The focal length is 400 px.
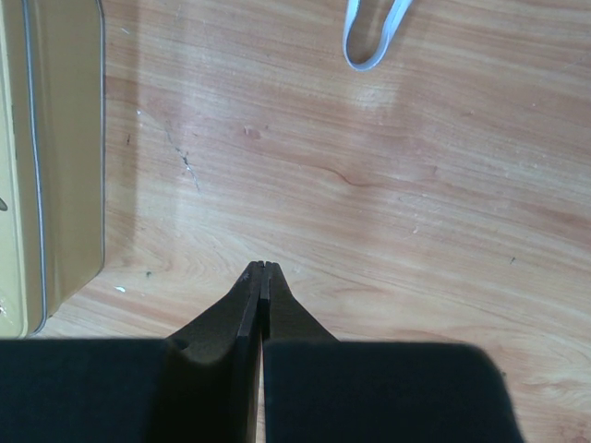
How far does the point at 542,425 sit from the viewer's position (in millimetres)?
266

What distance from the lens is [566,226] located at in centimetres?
21.2

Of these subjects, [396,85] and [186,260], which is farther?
[186,260]

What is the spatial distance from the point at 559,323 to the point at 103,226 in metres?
0.279

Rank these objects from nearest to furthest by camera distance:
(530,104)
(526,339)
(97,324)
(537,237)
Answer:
(530,104) → (537,237) → (526,339) → (97,324)

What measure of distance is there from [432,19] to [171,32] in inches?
4.93

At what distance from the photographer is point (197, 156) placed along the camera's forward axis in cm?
21.9

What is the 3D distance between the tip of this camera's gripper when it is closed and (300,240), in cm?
8.5

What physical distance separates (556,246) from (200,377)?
230 millimetres

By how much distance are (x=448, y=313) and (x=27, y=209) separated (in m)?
0.230

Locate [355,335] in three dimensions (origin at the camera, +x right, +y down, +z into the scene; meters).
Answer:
(0.038, 0.073, 0.254)

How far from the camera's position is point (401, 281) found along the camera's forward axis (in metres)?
0.236

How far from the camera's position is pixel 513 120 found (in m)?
0.194

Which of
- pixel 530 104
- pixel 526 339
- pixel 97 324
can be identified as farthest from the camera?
pixel 97 324

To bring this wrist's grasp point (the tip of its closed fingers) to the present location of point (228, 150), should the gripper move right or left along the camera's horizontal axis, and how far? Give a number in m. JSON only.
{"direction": "left", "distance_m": 0.025}

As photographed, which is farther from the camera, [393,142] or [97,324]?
[97,324]

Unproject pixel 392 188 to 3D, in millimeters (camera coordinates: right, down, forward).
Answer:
(52, -18, 214)

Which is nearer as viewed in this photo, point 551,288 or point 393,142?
point 393,142

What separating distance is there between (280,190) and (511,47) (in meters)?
0.129

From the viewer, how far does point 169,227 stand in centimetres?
23.9

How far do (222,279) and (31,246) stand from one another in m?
0.106

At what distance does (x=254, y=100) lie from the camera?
204 millimetres

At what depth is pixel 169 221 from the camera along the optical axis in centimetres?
23.7

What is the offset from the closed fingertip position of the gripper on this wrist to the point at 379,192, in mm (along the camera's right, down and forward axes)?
(57, -34, 67)

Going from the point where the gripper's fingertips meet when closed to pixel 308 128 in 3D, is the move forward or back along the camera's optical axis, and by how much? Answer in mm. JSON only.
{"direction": "forward", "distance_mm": 58}

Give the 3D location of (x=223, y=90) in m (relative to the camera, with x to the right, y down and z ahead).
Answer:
(-0.037, -0.068, 0.204)

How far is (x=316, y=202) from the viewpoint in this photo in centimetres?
22.2
